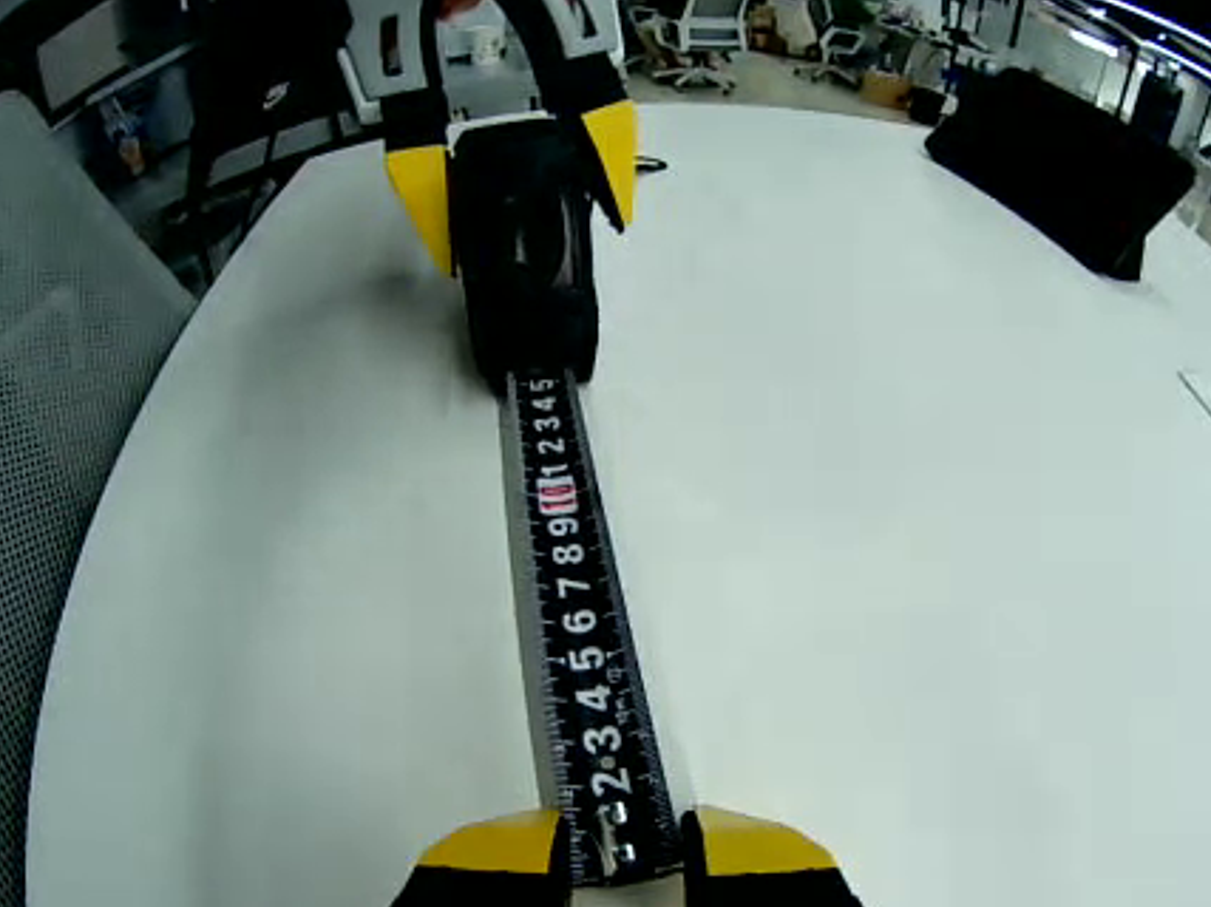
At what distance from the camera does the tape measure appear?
Approx. 12.9 cm
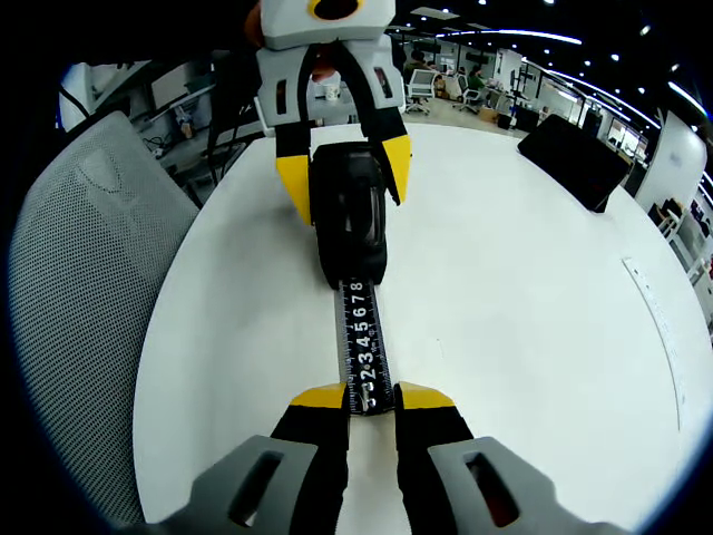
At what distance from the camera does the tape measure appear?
Approx. 11.5 cm
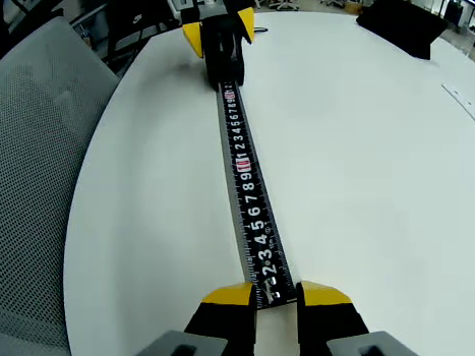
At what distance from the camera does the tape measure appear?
Approx. 12.0 cm
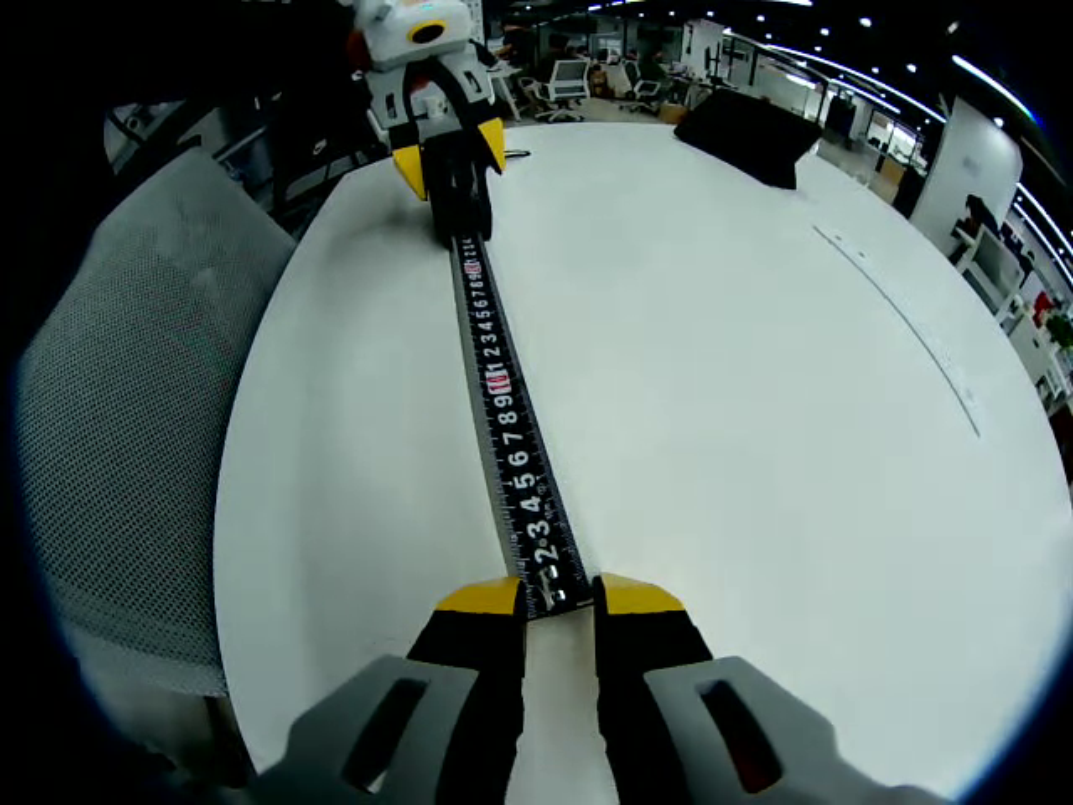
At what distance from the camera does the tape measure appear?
Approx. 12.9 cm
